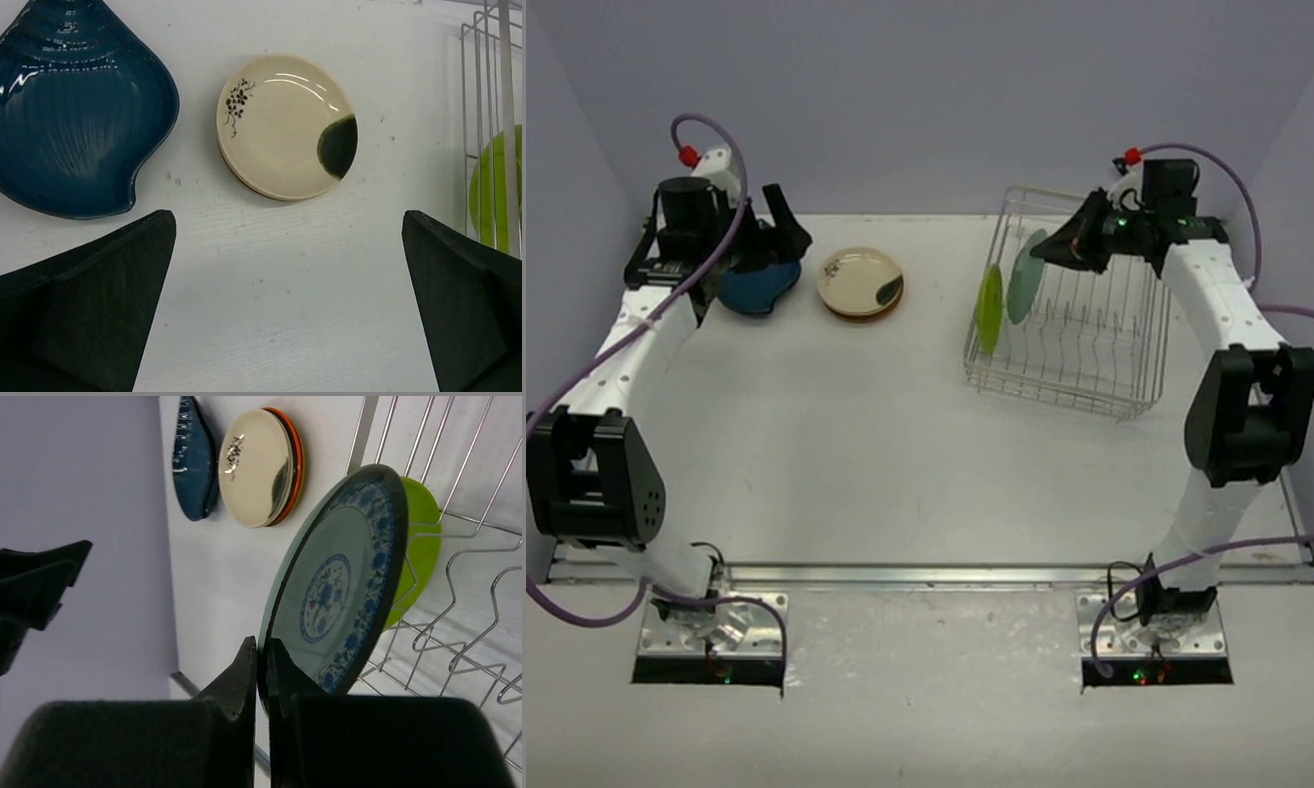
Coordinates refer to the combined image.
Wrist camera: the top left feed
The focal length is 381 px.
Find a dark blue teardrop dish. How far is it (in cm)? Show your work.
Location: (71, 99)
Opposite edges: (4, 194), (136, 37)
Size in the image = √((136 - 4)² + (194 - 37)²) = 205 px
True size ≈ 16.8 cm
Distance = focal length · true size / size in the image = 381 · 16.8 / 205 = 31.2 cm
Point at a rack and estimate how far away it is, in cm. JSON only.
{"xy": [503, 84], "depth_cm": 42.4}
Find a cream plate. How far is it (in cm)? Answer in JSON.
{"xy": [287, 127], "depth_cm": 39.7}
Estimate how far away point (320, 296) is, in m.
0.400
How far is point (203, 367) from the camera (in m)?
0.346
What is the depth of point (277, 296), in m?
0.384
